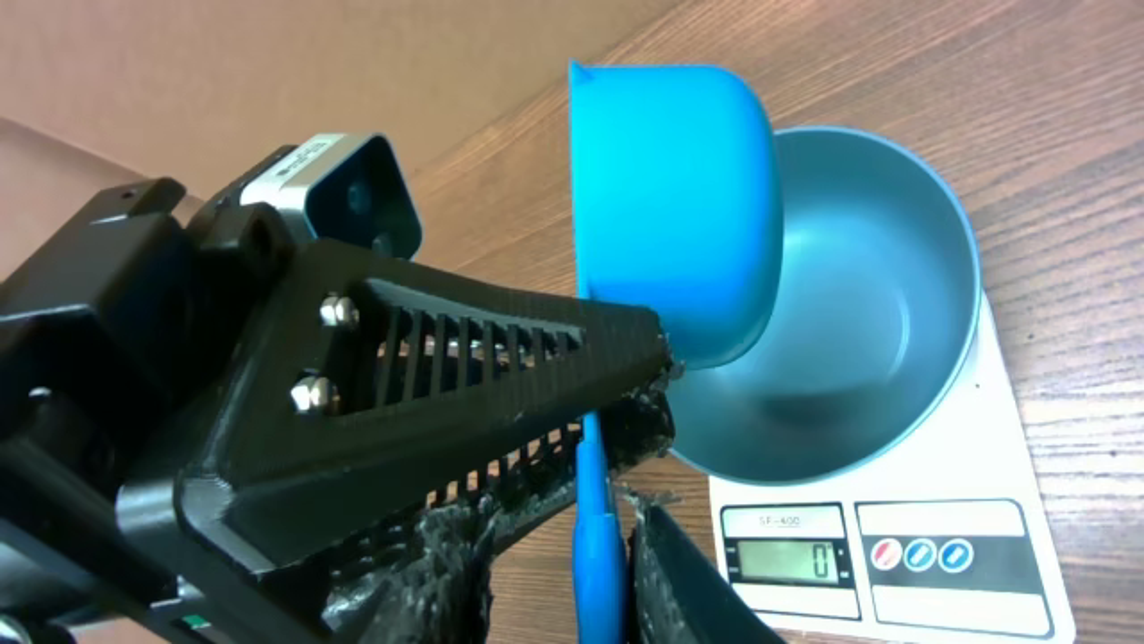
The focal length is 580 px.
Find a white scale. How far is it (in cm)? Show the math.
Position in the image: (900, 553)
Endpoints: (717, 552), (1031, 469)
Apparent size = √((1031 − 717)² + (552 − 469)²) = 325 px
Actual size ≈ 15.6 cm
Depth = focal length × actual size ÷ apparent size = 580 × 15.6 ÷ 325 = 27.8 cm
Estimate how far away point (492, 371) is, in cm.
10.5
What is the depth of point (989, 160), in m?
0.312
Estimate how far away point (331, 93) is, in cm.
59.7
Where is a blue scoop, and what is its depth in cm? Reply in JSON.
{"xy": [676, 203], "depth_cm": 11.9}
